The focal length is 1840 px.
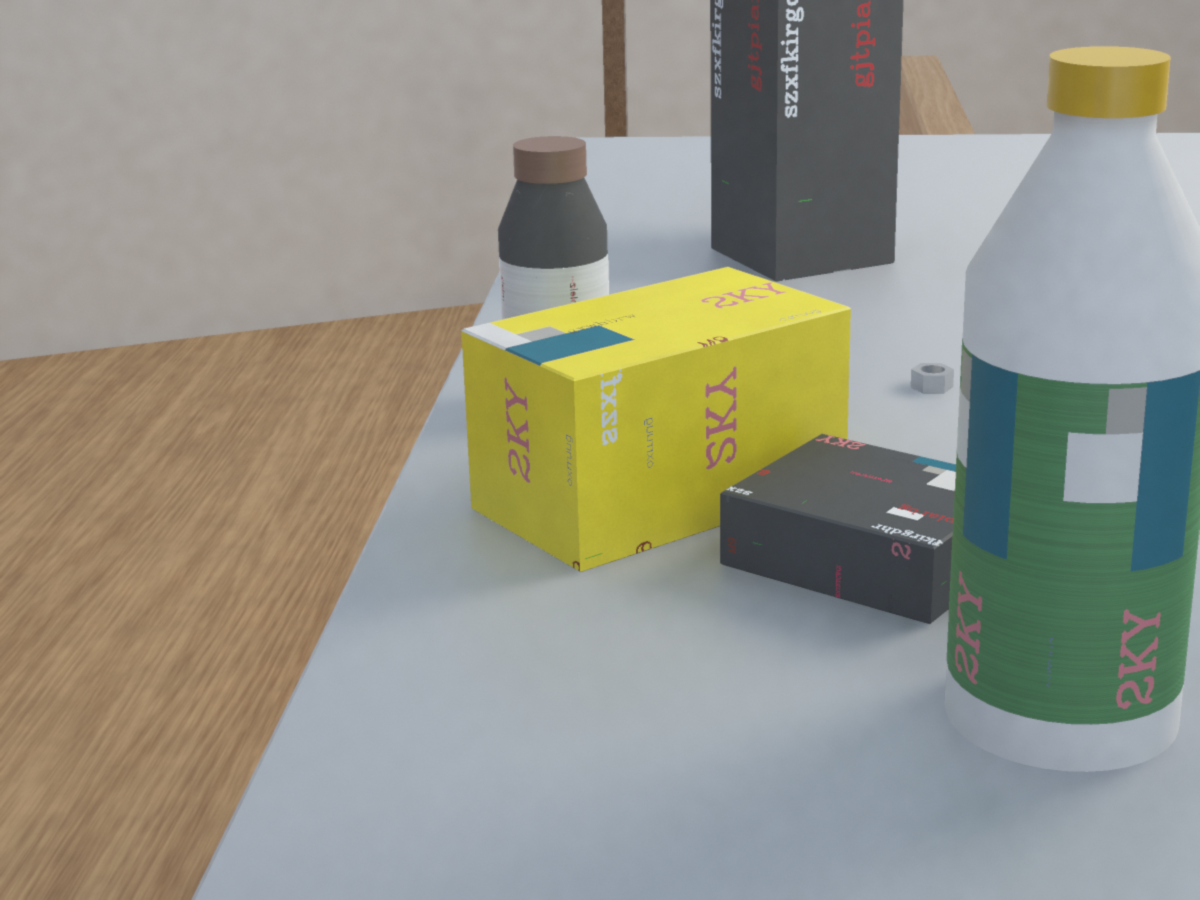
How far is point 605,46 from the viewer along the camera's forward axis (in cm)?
268.6

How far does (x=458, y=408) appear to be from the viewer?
2.616ft

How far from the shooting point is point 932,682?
22.12 inches

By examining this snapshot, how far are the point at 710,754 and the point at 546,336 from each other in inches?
7.45

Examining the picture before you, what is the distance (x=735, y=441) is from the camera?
665mm

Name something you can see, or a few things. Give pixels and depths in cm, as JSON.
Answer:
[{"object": "nut", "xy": [932, 378], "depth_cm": 79.6}]

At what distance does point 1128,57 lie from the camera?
471 millimetres

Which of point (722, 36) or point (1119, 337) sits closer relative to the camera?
point (1119, 337)

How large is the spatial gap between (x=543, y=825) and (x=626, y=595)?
0.141m

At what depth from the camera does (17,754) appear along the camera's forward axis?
81.10 inches

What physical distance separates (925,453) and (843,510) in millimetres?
131

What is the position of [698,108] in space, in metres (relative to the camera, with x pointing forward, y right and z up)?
(3.621, 0.193, 0.671)

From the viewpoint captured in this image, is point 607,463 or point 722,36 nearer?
point 607,463

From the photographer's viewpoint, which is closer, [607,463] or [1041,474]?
[1041,474]

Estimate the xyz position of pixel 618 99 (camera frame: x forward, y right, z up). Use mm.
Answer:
(2713, 27, 516)

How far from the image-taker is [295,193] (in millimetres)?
3426

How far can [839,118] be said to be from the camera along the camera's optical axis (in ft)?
3.101

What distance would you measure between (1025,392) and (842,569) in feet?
0.477
